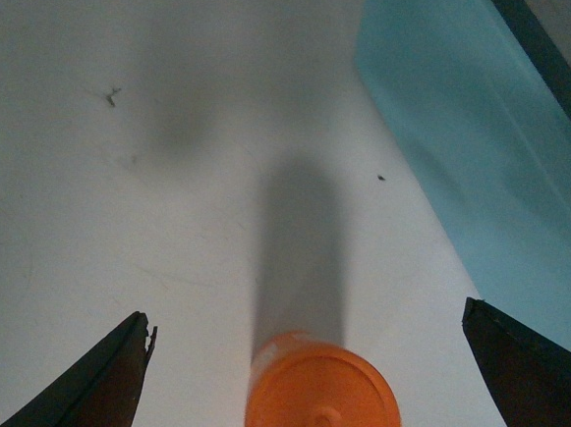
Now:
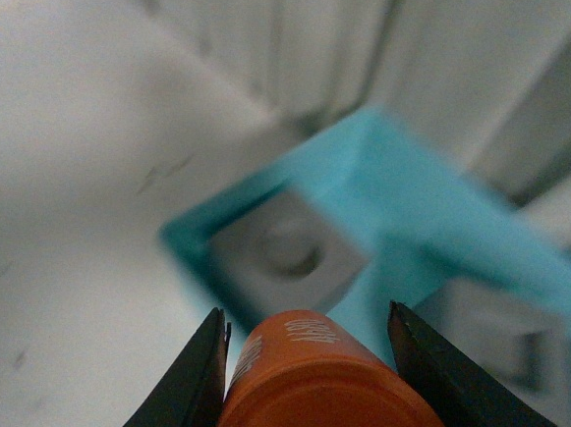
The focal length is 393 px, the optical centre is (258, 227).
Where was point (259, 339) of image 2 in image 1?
on the gripper
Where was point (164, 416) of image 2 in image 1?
on the gripper
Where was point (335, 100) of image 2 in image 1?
out of view
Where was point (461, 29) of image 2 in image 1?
out of view
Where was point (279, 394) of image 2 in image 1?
moved
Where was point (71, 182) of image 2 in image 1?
out of view
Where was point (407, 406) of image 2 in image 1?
on the gripper
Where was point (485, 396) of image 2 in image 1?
on the gripper
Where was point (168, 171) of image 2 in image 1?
out of view
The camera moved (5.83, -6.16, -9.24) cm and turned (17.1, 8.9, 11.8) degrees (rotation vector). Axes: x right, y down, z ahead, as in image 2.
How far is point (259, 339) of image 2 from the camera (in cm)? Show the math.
Same point in image 1: it moves with the camera, so can't triangulate
Estimated depth: about 10.6 cm
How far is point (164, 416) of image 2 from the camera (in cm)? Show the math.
Same point in image 1: it moves with the camera, so can't triangulate
Estimated depth: about 6.4 cm
